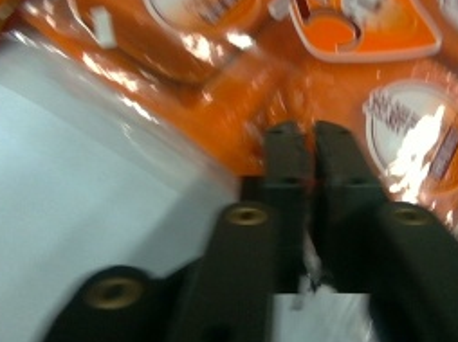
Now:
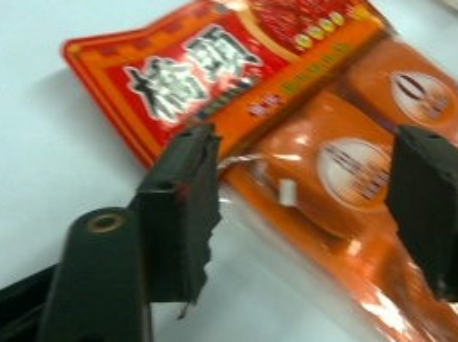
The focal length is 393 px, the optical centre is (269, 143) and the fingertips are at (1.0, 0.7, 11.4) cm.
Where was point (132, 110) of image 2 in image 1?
out of view
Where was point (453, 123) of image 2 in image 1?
out of view
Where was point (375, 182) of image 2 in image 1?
[223, 2]
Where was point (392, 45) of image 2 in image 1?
out of view
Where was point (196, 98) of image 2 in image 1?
out of view
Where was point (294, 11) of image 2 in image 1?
out of view
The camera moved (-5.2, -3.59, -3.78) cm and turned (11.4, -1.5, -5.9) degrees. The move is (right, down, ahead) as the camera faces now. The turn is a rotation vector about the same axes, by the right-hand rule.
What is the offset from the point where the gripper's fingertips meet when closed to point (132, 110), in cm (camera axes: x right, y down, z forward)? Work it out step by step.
Same point in image 1: out of view, so can't triangulate
Depth ~ 16.6 cm
Right of the camera = (x - centre x) * depth / focal length = (132 - 269) * 16.6 / 393 = -5.8 cm
Down from the camera = (y - centre y) * depth / focal length = (110 - 143) * 16.6 / 393 = -1.4 cm
Offset = (right, down, depth) - fingertips = (-5.8, -1.4, 16.6) - (1.0, 0.7, 11.4) = (-6.8, -2.1, 5.2) cm
Between the fingers? no
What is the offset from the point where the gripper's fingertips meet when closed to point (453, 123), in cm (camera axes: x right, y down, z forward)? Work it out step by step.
Same point in image 1: out of view, so can't triangulate
Depth ~ 19.8 cm
Right of the camera = (x - centre x) * depth / focal length = (453 - 269) * 19.8 / 393 = 9.3 cm
Down from the camera = (y - centre y) * depth / focal length = (123 - 143) * 19.8 / 393 = -1.0 cm
Offset = (right, down, depth) - fingertips = (9.3, -1.0, 19.8) - (1.0, 0.7, 11.4) = (8.3, -1.7, 8.4) cm
Between the fingers? no
